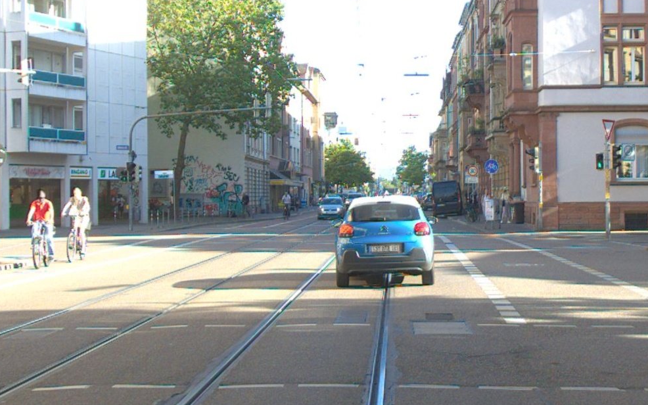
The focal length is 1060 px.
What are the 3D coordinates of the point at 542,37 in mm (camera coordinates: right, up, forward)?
(8993, 6500, 43064)

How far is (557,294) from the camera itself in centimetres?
1606

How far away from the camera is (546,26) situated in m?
42.9

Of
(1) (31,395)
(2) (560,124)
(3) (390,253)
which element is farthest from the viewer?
(2) (560,124)

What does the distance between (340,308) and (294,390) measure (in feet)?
19.7

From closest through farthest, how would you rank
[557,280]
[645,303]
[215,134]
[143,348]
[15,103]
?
[143,348]
[645,303]
[557,280]
[15,103]
[215,134]

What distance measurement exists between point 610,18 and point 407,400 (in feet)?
123

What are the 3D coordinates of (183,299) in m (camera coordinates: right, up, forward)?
(-2.17, -1.43, 16.69)

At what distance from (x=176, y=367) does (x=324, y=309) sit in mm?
4865

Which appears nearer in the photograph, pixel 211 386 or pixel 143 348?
pixel 211 386

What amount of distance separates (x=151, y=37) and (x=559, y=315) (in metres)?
69.8

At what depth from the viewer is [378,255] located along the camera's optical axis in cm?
1731

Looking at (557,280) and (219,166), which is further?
(219,166)

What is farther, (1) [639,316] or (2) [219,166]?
(2) [219,166]

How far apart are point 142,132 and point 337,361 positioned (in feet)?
185

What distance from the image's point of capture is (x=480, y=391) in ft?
27.8

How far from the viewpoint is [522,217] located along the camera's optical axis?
5204 cm

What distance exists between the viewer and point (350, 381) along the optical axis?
9.01 m

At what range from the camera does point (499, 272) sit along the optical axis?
2026 cm

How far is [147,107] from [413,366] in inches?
2249

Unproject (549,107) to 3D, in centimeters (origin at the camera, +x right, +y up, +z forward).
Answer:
(919, 371, 4275)

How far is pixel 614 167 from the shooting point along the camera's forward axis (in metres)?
42.8

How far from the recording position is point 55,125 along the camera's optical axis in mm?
58901
